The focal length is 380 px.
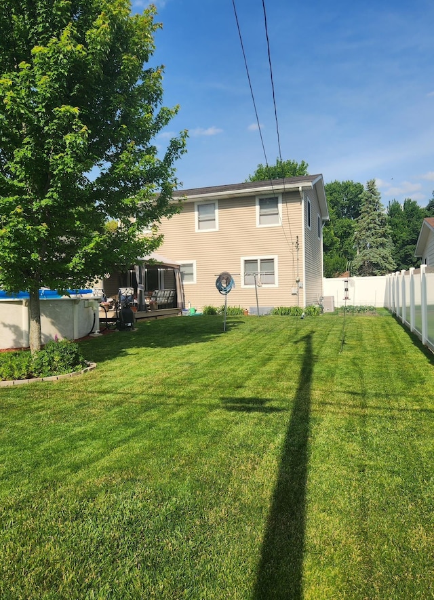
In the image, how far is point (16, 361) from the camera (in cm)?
626

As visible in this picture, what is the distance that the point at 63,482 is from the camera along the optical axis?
2963 mm

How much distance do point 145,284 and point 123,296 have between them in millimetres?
2501

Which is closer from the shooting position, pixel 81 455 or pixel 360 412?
pixel 81 455

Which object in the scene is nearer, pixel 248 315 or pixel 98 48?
pixel 98 48

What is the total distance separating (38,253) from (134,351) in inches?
128

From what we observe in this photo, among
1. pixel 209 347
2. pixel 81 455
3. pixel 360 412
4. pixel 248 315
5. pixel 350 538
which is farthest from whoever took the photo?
pixel 248 315

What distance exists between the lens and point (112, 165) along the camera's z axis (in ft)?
23.2

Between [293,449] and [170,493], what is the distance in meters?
1.23

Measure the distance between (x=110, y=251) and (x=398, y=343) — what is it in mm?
6619

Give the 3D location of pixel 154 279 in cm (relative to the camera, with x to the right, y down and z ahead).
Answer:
(-324, -106, 2006)

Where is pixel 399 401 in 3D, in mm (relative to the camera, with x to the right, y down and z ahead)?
(2214, 1237, 4676)

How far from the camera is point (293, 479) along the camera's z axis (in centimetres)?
294

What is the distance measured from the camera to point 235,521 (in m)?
2.42

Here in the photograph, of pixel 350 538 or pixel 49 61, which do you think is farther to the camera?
pixel 49 61

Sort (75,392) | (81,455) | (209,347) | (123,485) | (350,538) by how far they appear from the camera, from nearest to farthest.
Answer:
(350,538) → (123,485) → (81,455) → (75,392) → (209,347)

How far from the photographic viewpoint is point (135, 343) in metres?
9.80

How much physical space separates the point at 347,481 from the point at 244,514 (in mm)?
888

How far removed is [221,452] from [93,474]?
1.08 m

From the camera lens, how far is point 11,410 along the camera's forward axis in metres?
4.75

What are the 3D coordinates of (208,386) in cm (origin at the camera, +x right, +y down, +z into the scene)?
(-12, 126, 561)

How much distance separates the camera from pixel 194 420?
4.20 meters

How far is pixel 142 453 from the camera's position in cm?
342
